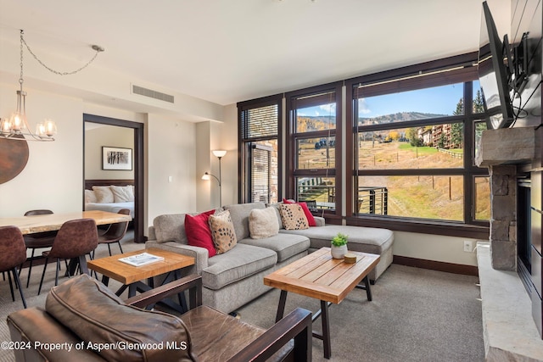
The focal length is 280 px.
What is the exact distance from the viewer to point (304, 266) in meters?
2.29

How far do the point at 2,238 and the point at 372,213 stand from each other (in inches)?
168

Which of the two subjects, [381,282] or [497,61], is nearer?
[497,61]

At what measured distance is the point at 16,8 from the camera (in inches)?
99.4

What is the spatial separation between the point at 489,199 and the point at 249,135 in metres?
3.93

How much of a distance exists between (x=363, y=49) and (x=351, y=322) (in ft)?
9.75

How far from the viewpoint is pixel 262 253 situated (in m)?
2.72

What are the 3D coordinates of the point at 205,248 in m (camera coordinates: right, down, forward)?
(-0.59, 0.61, 2.50)

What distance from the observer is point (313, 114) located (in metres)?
4.75

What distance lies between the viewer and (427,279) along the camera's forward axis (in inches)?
128

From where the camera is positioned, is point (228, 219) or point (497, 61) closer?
point (497, 61)

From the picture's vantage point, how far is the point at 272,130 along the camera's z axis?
5.16m

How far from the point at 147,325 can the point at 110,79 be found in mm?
4197

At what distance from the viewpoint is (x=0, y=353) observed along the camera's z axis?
6.07 feet

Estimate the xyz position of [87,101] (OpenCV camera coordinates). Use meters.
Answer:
(-2.80, -1.22, 4.23)

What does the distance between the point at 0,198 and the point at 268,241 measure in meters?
3.44

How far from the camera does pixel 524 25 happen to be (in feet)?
5.20

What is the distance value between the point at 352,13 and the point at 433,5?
0.69 meters

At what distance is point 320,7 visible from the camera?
8.29ft

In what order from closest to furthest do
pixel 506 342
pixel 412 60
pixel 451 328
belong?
pixel 506 342, pixel 451 328, pixel 412 60

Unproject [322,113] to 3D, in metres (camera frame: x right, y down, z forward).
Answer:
(0.86, -1.13, 4.63)

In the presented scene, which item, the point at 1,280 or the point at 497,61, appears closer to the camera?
the point at 497,61

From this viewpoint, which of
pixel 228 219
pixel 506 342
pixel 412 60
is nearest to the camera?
pixel 506 342
